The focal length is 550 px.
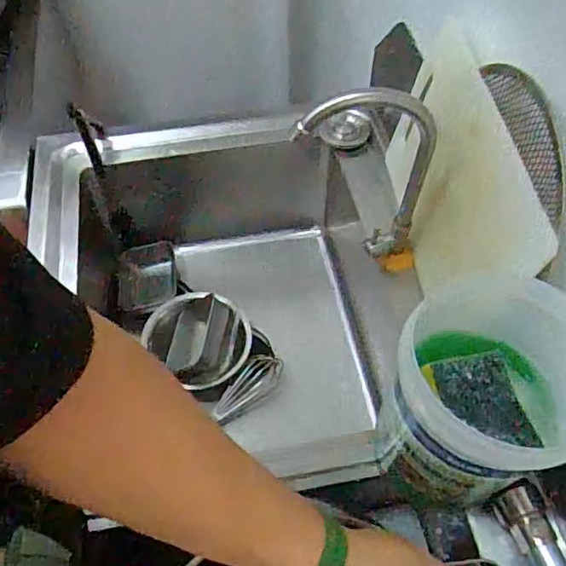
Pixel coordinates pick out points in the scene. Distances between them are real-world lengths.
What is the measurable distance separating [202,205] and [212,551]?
0.71 meters

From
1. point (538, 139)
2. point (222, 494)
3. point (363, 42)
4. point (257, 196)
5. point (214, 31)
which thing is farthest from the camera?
point (214, 31)

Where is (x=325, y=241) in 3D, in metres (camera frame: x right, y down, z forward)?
(0.081, -0.080, 1.061)

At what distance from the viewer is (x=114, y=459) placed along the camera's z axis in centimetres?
32.2

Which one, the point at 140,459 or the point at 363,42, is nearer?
the point at 140,459

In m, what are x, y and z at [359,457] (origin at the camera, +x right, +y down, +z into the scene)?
(0.084, 0.192, 0.606)

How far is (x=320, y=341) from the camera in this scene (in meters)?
1.00

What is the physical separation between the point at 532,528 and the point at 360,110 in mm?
661

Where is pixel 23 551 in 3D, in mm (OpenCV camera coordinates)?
(-135, 139, 285)

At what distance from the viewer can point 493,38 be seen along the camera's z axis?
0.64m

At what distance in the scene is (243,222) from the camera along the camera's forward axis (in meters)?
1.04

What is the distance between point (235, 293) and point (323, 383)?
0.24m

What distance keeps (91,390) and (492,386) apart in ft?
1.15

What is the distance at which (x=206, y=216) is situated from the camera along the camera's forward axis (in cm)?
102.1

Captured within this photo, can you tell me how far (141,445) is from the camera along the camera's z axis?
1.074 feet

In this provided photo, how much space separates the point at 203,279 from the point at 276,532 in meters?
0.72

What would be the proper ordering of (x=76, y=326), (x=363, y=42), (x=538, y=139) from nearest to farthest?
(x=76, y=326), (x=538, y=139), (x=363, y=42)

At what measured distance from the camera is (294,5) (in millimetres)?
1246

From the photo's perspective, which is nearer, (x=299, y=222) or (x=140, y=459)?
(x=140, y=459)

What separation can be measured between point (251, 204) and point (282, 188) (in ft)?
0.22

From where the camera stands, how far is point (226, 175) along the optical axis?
942 millimetres

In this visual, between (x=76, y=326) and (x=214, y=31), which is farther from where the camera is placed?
(x=214, y=31)

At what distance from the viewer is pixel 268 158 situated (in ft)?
3.00
